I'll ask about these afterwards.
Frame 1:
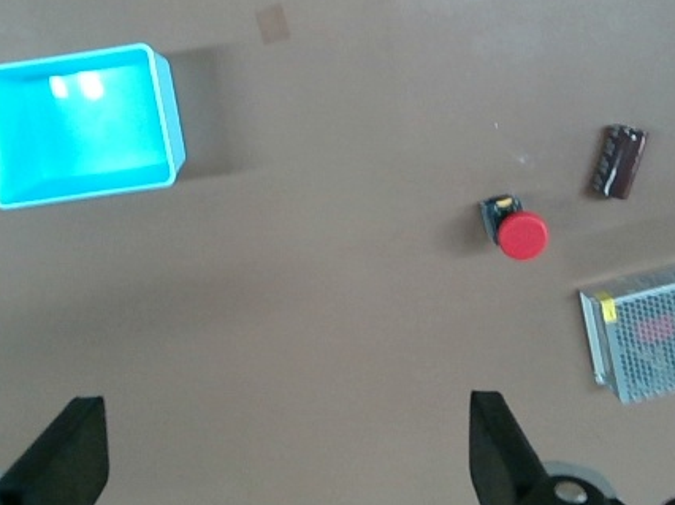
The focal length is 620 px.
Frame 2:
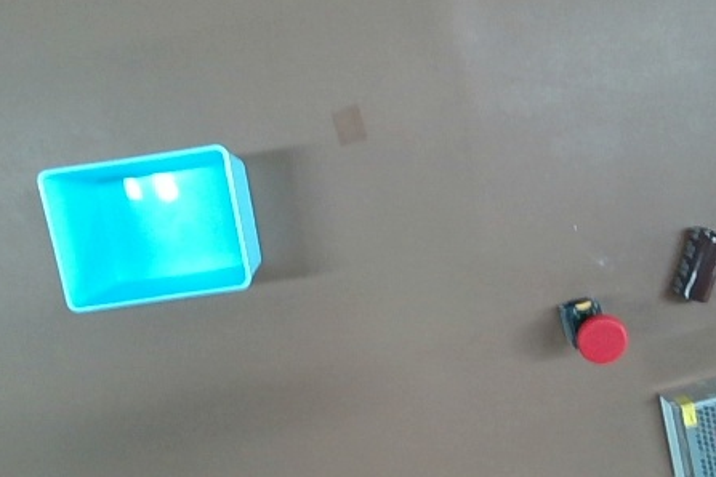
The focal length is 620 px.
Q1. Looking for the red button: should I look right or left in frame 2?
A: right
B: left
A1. A

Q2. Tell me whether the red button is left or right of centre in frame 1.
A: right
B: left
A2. A

